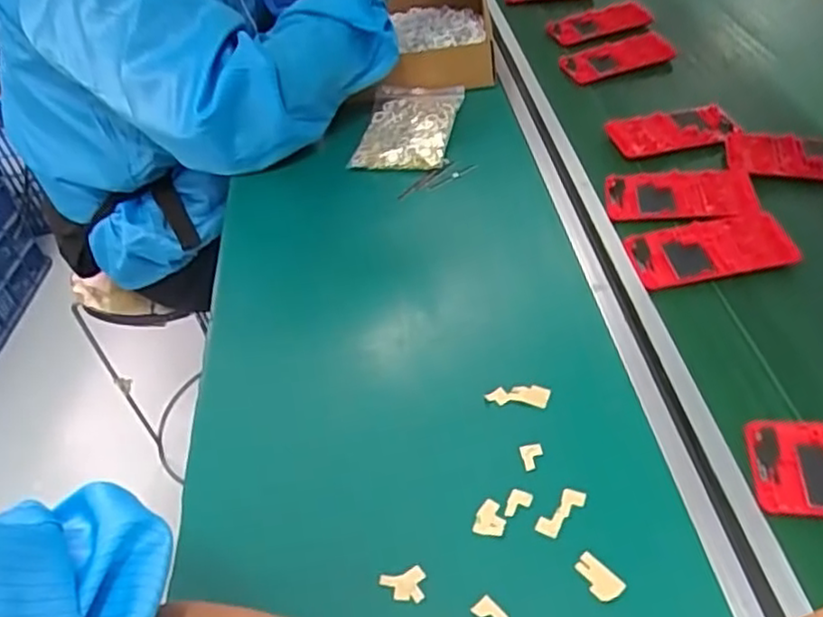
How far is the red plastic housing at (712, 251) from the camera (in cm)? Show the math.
Edge pixels: (632, 264), (788, 234)
Actual size ~ 12.6 cm
Apparent size = sqrt((788 - 632)**2 + (264 - 234)**2) = 159 px
Focal length ~ 690 px
Distance = focal length * actual size / apparent size = 690 * 12.6 / 159 = 54.7 cm
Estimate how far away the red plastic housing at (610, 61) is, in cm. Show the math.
Edge pixels: (564, 73), (670, 43)
Actual size ~ 13.1 cm
Apparent size = sqrt((670 - 564)**2 + (73 - 43)**2) = 110 px
Distance = focal length * actual size / apparent size = 690 * 13.1 / 110 = 82.2 cm
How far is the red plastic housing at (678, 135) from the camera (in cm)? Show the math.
Edge pixels: (611, 142), (734, 121)
Actual size ~ 12.2 cm
Apparent size = sqrt((734 - 611)**2 + (142 - 121)**2) = 125 px
Distance = focal length * actual size / apparent size = 690 * 12.2 / 125 = 67.3 cm
